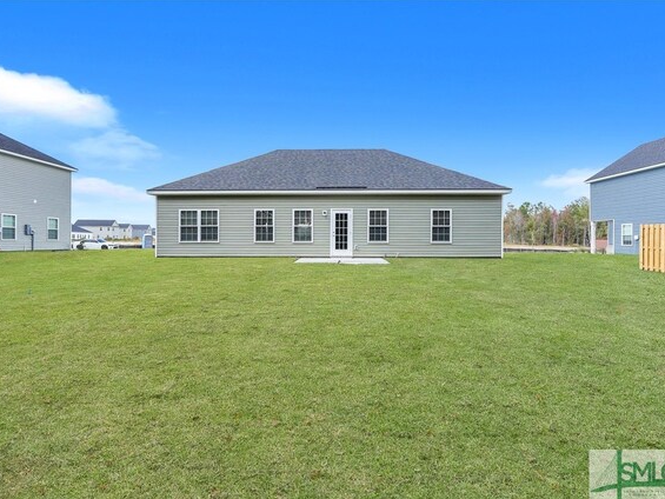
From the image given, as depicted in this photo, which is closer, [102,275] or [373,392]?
[373,392]

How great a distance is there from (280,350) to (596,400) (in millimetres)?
3098

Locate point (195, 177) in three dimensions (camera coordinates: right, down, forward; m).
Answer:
(-7.16, -3.80, 19.20)

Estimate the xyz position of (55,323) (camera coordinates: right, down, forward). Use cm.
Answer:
(-416, 110, 551)

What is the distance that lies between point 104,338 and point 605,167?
34.9 metres

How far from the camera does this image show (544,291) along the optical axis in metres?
8.22

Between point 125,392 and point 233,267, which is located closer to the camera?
point 125,392

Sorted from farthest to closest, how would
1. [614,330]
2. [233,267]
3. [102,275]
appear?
1. [233,267]
2. [102,275]
3. [614,330]

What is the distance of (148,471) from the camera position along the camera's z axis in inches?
85.0

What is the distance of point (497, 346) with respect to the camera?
4423 mm

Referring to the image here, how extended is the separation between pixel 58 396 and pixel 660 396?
519cm

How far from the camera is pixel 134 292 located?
8.13 metres

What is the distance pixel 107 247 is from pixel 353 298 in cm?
4046

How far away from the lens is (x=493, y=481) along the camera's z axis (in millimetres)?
2050

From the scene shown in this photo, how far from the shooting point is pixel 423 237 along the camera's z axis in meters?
17.8

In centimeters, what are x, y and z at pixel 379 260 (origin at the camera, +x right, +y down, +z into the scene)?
(201, 47, 1563)

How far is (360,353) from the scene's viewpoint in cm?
420

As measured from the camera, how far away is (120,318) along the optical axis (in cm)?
582

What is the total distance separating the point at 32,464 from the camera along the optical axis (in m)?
2.25

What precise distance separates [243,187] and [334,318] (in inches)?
533

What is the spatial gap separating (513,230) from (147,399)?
56188mm

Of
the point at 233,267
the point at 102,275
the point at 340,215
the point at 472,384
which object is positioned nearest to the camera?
the point at 472,384

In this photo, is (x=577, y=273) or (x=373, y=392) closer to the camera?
(x=373, y=392)
